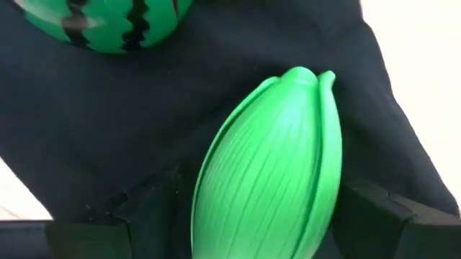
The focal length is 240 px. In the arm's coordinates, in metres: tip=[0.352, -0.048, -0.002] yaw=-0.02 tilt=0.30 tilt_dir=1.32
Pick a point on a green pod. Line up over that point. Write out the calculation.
Green pod: at (268, 185)
Where the gripper would land: (251, 171)
Gap right in the image ≈ 0.002 m
Gap up in the image ≈ 0.001 m
Image right, in the arm's axes = (cos(yaw), sin(yaw)) = (cos(-0.02), sin(-0.02)) = (1.000, -0.020)
Image up, in the arm's axes = (-sin(yaw), cos(yaw)) = (0.020, 1.000)
Move = gap right · image right + gap up · image up = 0.002 · (1.000, -0.020) + 0.001 · (0.020, 1.000) = (0.002, 0.001) m
New position = tip + move = (0.352, -0.048) + (0.002, 0.001) = (0.354, -0.047) m
Distance to move = √(0.002² + 0.001²) = 0.002 m
Already lined up (within 0.02 m)? 0.002 < 0.02, so yes
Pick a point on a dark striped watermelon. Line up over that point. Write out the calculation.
Dark striped watermelon: at (108, 26)
Where the gripper would land: (251, 171)
Gap right in the image ≈ -0.049 m
Gap up in the image ≈ 0.053 m
Image right, in the arm's axes = (cos(yaw), sin(yaw)) = (cos(-0.02), sin(-0.02)) = (1.000, -0.020)
Image up, in the arm's axes = (-sin(yaw), cos(yaw)) = (0.020, 1.000)
Move = gap right · image right + gap up · image up = -0.049 · (1.000, -0.020) + 0.053 · (0.020, 1.000) = (-0.048, 0.054) m
New position = tip + move = (0.352, -0.048) + (-0.048, 0.054) = (0.304, 0.006) m
Distance to move = √((-0.048)² + 0.054²) = 0.072 m
Already lined up (within 0.02 m)? 0.072 ≥ 0.02, so no
